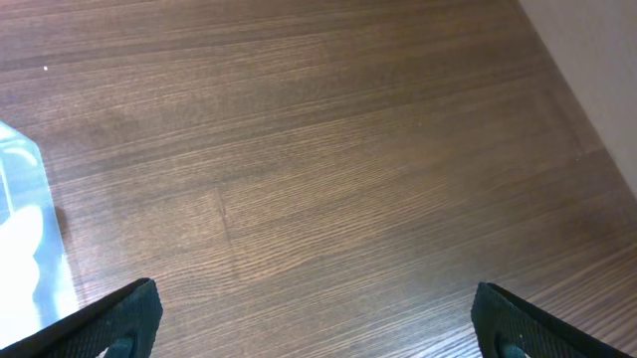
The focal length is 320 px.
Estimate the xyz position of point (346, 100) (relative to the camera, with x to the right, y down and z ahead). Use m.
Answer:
(0.037, -0.091, 0.382)

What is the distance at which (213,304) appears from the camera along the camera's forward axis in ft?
0.981

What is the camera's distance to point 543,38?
464mm

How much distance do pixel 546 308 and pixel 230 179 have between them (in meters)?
0.371

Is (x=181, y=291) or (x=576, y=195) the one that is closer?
(x=181, y=291)

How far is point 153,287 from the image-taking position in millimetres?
93

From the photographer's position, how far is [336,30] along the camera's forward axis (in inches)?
16.10

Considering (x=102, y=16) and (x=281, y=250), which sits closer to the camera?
(x=281, y=250)

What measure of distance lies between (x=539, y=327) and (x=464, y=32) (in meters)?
0.471

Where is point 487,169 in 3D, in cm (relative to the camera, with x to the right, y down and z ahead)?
(20.7, -1.0, 38.8)

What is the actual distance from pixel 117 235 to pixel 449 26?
18.74 inches

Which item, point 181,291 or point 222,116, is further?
point 222,116

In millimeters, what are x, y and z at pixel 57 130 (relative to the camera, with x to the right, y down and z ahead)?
(-258, -47, 319)

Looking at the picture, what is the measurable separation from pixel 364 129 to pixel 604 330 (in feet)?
1.139

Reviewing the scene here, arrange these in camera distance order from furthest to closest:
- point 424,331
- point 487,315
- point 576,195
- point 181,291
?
point 576,195 → point 424,331 → point 181,291 → point 487,315

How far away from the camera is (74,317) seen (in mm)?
68

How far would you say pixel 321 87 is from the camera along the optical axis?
38.2 centimetres

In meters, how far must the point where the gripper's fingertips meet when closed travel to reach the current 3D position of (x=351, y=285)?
0.244

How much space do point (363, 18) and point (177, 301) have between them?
1.297 feet

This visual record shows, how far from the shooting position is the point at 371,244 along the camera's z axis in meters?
0.339

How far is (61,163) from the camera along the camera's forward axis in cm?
31.1

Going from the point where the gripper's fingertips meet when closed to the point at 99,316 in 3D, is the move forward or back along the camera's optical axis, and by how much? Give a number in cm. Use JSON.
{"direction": "back", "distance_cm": 2.5}

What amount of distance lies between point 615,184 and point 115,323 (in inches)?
21.73

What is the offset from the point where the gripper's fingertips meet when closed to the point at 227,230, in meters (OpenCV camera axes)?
(-0.087, 0.017, 0.225)

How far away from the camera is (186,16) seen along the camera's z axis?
14.90 inches

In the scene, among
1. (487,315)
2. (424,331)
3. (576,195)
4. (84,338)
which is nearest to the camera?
(84,338)

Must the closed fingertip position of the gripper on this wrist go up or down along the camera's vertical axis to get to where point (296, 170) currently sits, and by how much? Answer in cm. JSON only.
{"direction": "up", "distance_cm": 4.3}
